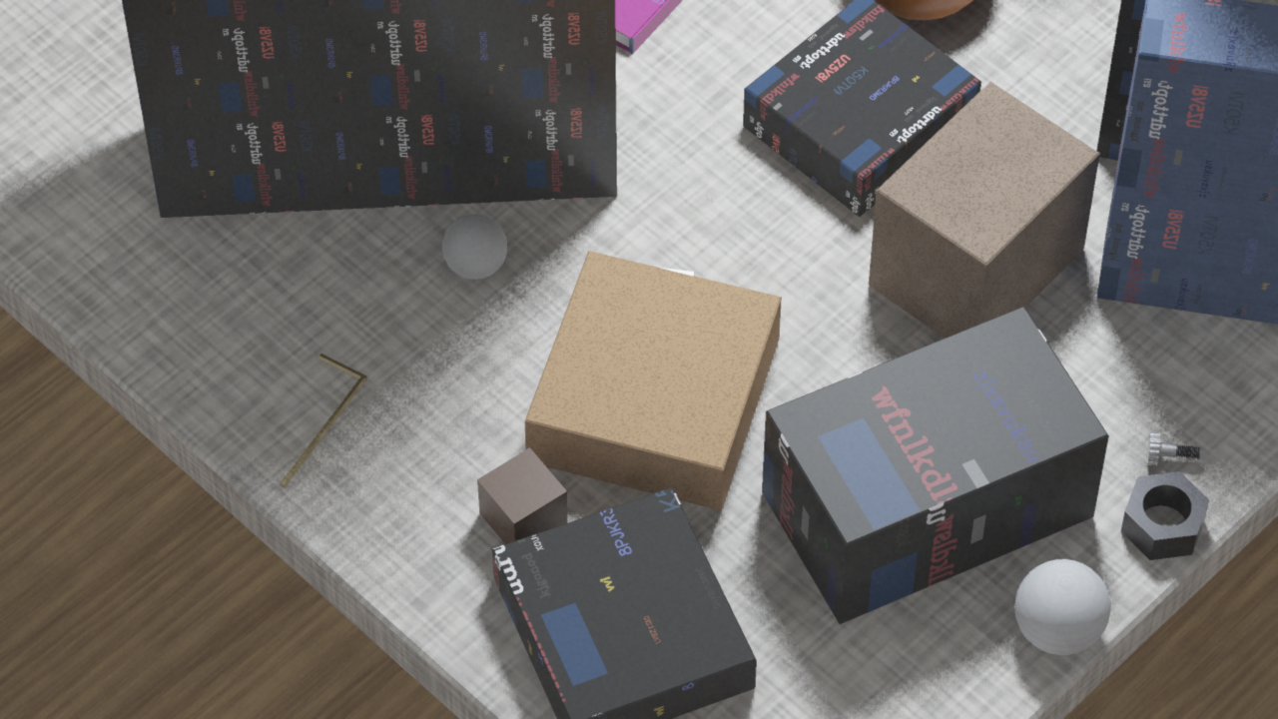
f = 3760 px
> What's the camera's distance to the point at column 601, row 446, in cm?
160cm.
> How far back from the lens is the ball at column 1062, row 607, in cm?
155cm.
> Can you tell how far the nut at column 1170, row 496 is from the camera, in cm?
161cm.
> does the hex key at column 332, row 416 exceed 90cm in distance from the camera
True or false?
True.
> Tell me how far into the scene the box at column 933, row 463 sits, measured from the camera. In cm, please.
155cm.
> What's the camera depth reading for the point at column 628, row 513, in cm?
159cm.
